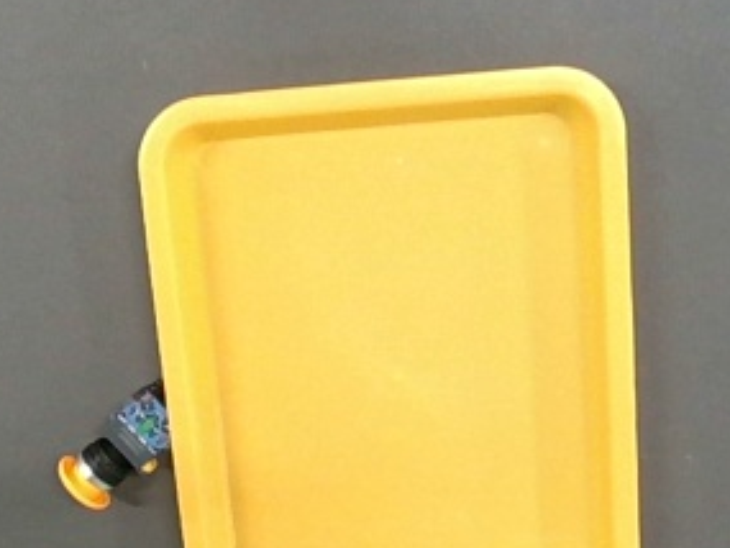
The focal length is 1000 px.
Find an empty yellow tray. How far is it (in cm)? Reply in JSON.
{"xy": [395, 364], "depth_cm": 59.4}
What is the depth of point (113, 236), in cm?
58.9
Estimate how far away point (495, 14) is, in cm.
55.1
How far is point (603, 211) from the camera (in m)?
0.543
